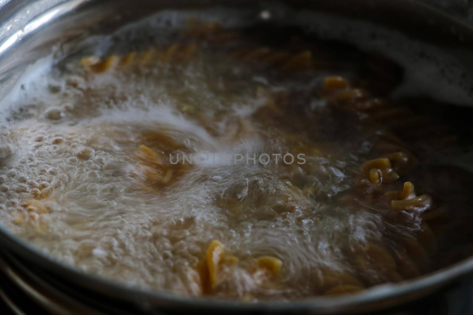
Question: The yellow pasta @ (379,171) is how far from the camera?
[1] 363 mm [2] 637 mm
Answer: 1

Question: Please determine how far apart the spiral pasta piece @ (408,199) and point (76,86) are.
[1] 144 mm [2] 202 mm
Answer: 2

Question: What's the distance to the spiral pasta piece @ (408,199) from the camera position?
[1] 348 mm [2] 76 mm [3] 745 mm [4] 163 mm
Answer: 1

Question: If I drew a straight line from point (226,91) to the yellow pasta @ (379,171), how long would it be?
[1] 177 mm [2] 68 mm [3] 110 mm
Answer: 3

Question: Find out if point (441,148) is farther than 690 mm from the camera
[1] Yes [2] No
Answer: 2

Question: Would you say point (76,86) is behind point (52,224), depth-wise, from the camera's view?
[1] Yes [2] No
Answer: 1

